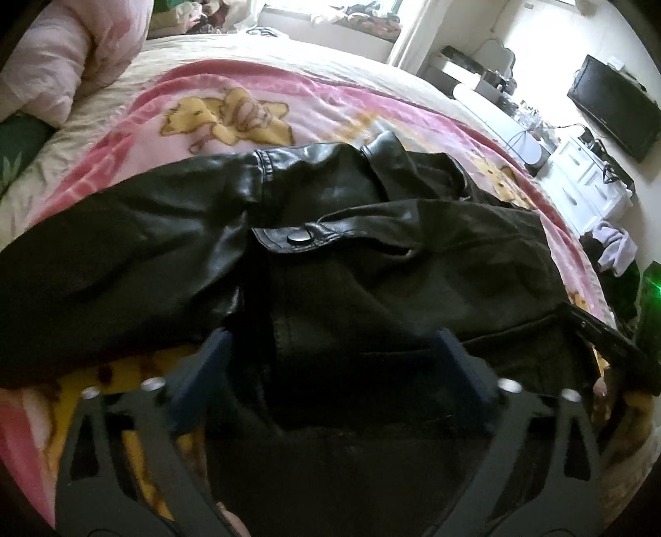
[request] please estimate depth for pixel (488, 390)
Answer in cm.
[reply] 6.3 centimeters
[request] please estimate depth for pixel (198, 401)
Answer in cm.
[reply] 7.3 centimeters
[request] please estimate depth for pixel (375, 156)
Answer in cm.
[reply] 27.0 centimeters
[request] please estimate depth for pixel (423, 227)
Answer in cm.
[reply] 20.8 centimeters
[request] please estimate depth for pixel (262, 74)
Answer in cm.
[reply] 43.3 centimeters
